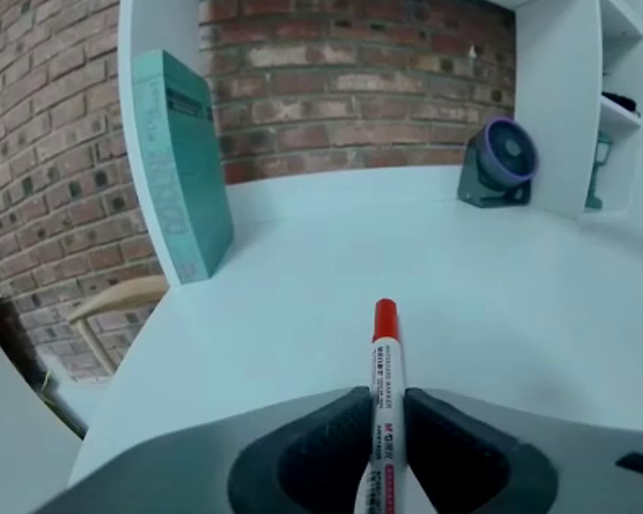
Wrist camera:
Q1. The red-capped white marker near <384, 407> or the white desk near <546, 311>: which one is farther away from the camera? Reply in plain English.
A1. From the camera's viewpoint, the farther of the red-capped white marker near <384, 407> and the white desk near <546, 311> is the white desk.

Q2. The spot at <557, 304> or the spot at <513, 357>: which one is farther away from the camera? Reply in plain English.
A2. From the camera's viewpoint, the farther of the spot at <557, 304> and the spot at <513, 357> is the spot at <557, 304>.

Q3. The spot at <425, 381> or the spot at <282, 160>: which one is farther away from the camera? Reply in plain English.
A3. From the camera's viewpoint, the farther of the spot at <425, 381> and the spot at <282, 160> is the spot at <282, 160>.

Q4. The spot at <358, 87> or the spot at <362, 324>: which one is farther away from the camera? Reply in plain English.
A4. From the camera's viewpoint, the farther of the spot at <358, 87> and the spot at <362, 324> is the spot at <358, 87>.

